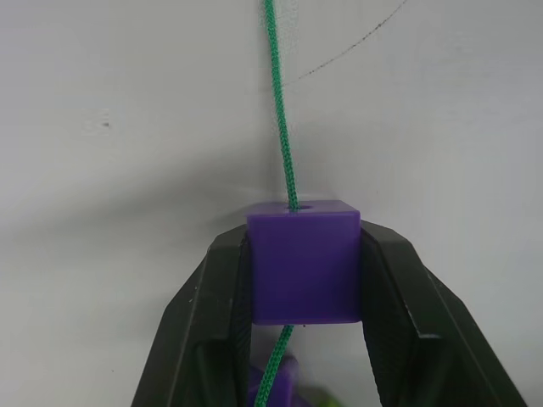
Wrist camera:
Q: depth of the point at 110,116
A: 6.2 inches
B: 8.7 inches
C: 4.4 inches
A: C
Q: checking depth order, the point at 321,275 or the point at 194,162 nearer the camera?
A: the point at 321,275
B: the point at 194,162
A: A
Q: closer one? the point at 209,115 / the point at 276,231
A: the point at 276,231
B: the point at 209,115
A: A
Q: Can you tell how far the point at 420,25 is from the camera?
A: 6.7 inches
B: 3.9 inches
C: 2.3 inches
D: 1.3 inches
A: B
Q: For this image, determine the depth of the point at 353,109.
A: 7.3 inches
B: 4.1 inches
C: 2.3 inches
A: B
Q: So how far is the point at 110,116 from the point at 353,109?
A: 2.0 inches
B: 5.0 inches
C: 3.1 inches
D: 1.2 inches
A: C
